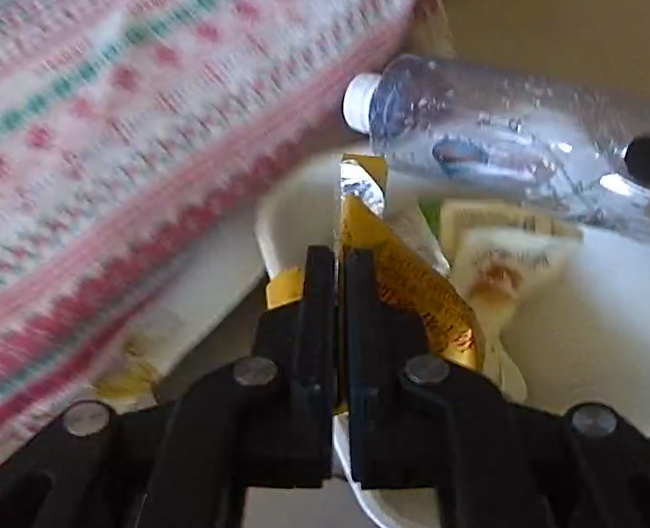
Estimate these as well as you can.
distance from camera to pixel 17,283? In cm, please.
21.4
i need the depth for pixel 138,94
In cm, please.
25.9
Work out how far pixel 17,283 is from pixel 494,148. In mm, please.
216
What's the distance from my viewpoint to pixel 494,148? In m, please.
0.214
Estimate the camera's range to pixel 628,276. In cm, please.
31.5
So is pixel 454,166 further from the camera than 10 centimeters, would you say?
yes
